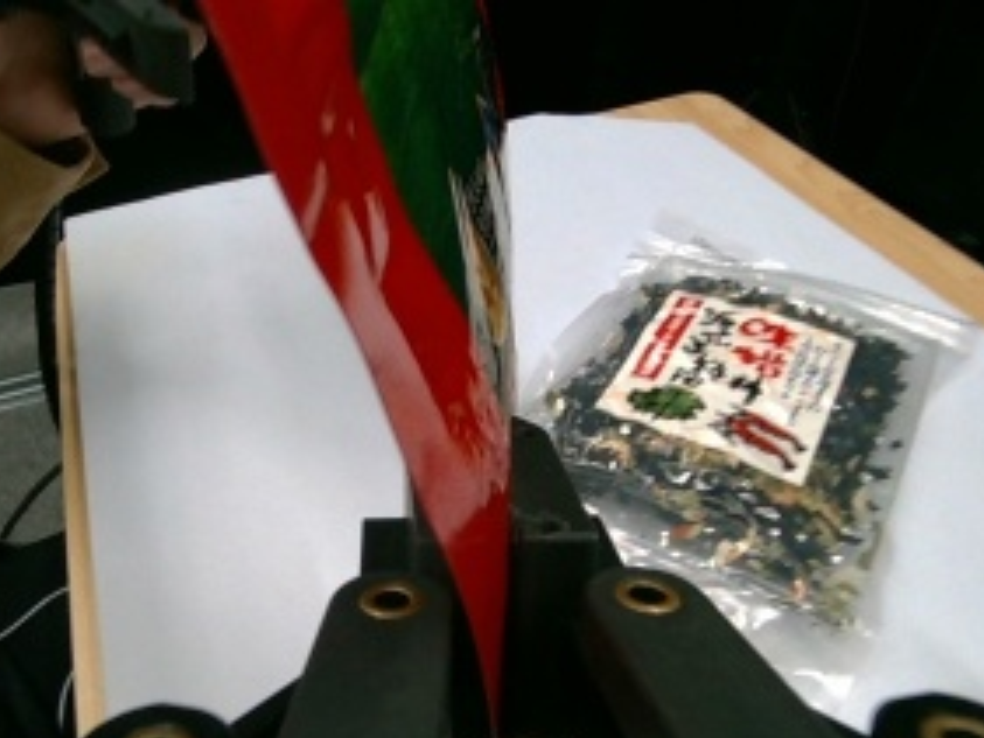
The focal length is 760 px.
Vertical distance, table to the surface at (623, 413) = 1 inch
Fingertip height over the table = 8 inches
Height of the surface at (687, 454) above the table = 1 inch
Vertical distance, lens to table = 12 inches
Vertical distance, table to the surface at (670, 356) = 1 inch
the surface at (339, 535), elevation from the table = 0 inches
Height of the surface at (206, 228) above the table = 0 inches
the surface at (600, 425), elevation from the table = 1 inch
